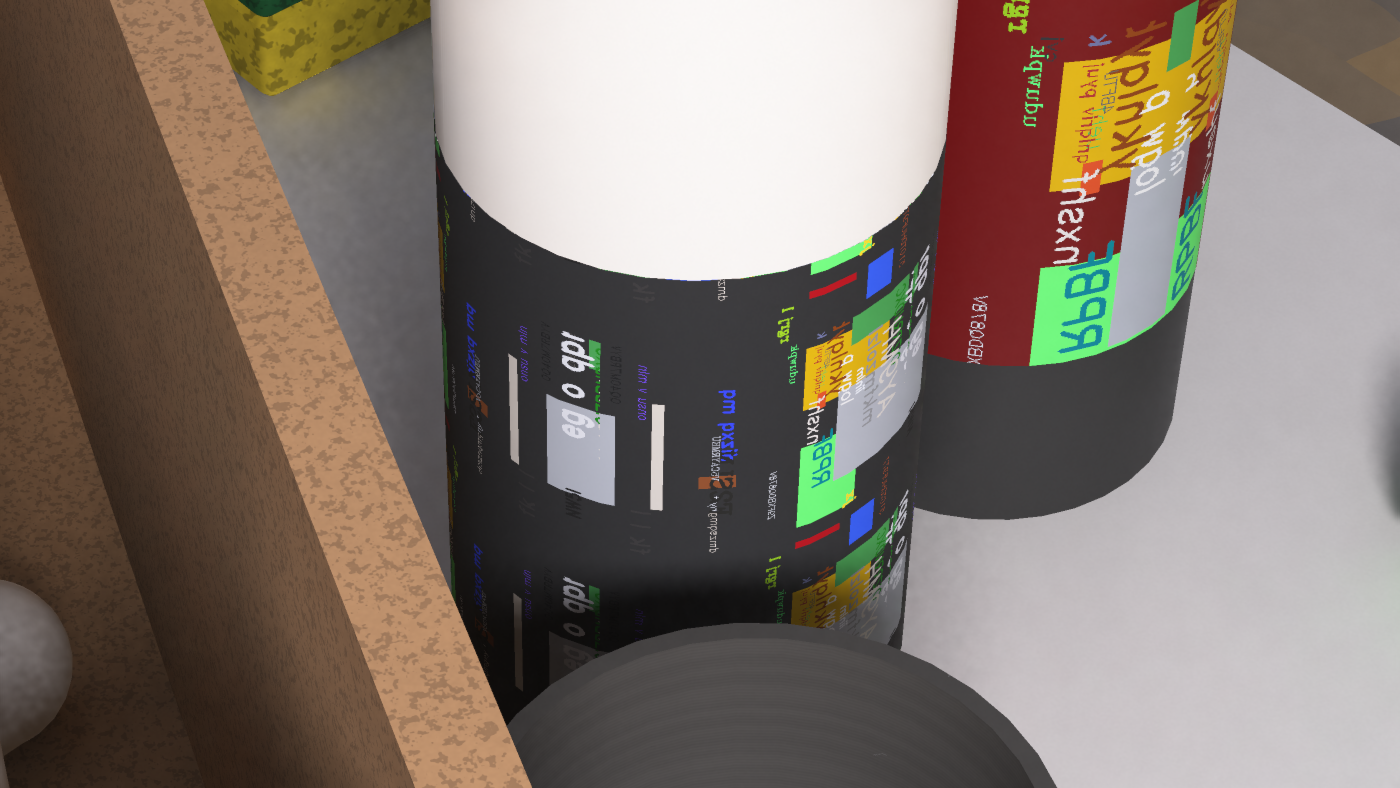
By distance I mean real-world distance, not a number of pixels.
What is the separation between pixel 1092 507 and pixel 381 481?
0.869ft

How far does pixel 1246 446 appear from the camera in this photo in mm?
706

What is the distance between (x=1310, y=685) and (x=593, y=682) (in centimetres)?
19.1

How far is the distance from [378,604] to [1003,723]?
0.369ft

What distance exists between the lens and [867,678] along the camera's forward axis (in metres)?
0.526

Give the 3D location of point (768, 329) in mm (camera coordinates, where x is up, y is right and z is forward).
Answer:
(9, 10, 522)

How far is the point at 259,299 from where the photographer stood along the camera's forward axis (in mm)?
479

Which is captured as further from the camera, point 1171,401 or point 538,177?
point 1171,401

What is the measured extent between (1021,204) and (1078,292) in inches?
0.99

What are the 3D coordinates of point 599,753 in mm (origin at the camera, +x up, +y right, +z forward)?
(-52, -15, 528)

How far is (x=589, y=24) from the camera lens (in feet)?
1.602

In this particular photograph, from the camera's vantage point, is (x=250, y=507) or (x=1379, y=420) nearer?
(x=250, y=507)

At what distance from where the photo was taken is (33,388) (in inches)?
27.81

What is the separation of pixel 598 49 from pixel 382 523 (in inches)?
3.06

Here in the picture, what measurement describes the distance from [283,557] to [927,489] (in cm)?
23.0

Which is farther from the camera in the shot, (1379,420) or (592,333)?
(1379,420)

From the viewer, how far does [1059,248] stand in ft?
2.113

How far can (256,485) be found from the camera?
490mm

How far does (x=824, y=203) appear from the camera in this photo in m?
0.510

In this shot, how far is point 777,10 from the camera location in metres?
0.487

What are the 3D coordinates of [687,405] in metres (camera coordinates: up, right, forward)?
(-0.002, -0.002, 0.530)
